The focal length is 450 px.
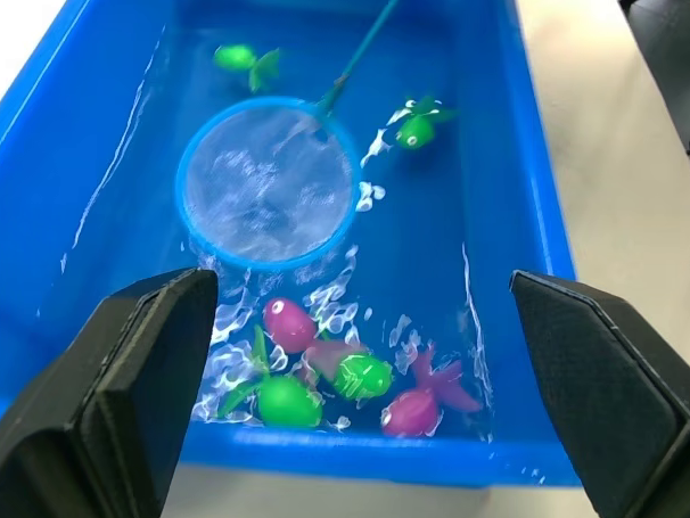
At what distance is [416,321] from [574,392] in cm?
10.7

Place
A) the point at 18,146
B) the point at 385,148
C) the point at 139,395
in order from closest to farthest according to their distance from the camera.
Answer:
the point at 139,395 → the point at 18,146 → the point at 385,148

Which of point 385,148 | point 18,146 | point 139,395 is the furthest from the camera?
point 385,148

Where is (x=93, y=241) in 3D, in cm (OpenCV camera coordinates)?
(-10.3, -0.7, 18.4)

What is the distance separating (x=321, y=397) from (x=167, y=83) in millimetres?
177

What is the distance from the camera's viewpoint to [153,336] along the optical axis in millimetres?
66

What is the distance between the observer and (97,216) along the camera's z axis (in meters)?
0.187

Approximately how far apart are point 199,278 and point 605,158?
256 millimetres

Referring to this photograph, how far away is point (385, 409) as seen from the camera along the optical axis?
16.2cm

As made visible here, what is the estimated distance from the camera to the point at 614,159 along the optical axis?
26.0 centimetres

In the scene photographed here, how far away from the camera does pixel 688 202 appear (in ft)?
0.820

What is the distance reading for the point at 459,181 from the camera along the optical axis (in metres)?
0.221

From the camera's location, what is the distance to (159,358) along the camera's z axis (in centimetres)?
6.7

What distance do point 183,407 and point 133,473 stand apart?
0.052 feet

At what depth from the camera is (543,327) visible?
0.287ft

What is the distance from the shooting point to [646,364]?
0.062 m

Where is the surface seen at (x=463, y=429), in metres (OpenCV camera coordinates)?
(0.043, 0.062, 0.162)

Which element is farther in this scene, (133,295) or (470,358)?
(470,358)

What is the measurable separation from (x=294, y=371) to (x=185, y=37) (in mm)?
198

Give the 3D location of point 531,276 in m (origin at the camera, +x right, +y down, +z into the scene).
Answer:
(0.039, 0.004, 0.095)

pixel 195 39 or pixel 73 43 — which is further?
pixel 195 39

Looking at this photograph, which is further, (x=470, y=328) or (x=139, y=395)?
(x=470, y=328)

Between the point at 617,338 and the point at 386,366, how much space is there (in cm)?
10.6
